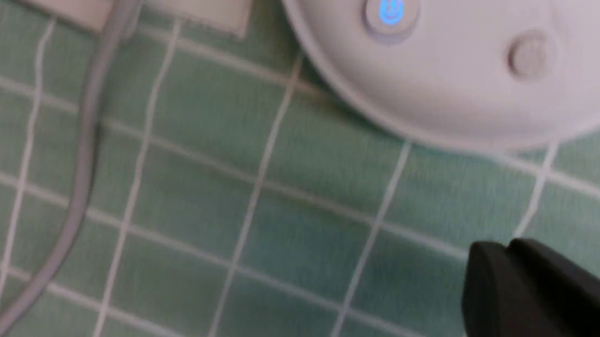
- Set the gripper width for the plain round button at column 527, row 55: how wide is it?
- Probably around 1.3 cm.
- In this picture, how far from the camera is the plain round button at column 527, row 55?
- I'd say 14.2 cm.
